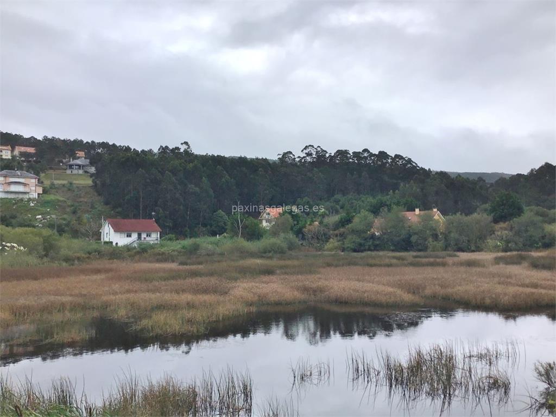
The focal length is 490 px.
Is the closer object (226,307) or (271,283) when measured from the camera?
(226,307)

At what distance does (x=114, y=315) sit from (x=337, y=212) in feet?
187

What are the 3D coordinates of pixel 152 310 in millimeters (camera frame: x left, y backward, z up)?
(5273, -20656, -4294)

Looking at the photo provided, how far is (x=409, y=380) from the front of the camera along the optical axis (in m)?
12.1

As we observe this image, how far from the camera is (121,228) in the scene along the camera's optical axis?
178 feet

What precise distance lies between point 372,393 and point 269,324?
7724 millimetres

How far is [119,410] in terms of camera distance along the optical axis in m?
9.03

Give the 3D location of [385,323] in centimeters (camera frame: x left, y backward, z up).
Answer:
(-420, -1928, -450)

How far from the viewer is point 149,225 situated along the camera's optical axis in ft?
187

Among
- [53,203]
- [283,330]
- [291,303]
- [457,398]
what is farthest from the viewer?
[53,203]

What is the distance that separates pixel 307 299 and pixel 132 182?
46550 millimetres

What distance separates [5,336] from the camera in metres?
16.7

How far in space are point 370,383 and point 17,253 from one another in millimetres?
29355

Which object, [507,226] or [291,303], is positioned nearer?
[291,303]

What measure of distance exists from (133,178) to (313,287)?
4492cm

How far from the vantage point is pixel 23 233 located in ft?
119

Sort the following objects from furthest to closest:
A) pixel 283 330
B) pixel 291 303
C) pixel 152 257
pixel 152 257 → pixel 291 303 → pixel 283 330

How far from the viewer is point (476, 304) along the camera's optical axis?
2266 cm

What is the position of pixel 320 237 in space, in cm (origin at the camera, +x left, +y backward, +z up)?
(-482, -5572, -323)

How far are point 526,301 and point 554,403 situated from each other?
15213 millimetres

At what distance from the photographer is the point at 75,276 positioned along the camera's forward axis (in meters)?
29.4

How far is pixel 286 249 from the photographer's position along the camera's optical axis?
47.6m

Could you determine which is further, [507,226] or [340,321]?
[507,226]
